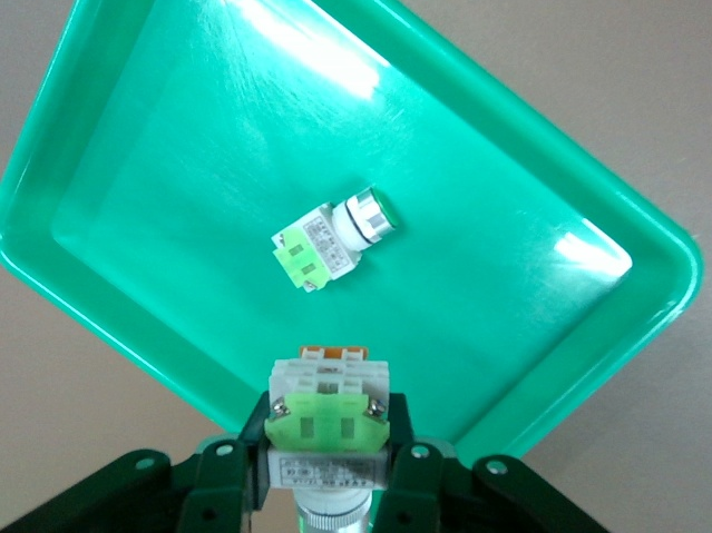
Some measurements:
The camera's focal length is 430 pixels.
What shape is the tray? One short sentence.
It's a rectangle with rounded corners.

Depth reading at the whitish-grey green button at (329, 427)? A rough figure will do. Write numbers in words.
five inches

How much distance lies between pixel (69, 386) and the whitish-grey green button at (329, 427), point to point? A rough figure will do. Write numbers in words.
eleven inches

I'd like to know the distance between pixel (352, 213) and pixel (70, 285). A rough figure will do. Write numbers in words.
seven inches

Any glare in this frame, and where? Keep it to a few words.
Yes, bright reflections on the tray.

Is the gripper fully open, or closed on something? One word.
Closed

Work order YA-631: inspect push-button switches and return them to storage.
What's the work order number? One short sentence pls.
The work order number is YA-631.

